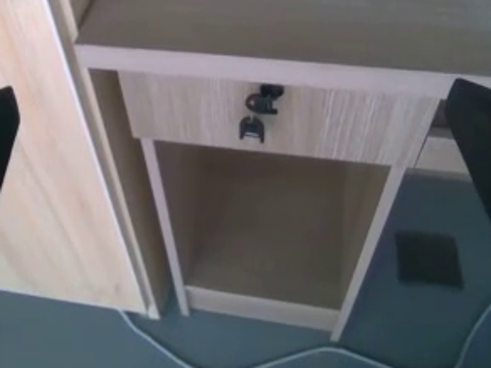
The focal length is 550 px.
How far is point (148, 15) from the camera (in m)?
0.50
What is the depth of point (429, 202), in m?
1.11
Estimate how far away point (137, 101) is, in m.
0.55
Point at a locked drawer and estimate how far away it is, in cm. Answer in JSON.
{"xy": [340, 125], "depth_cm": 52.5}
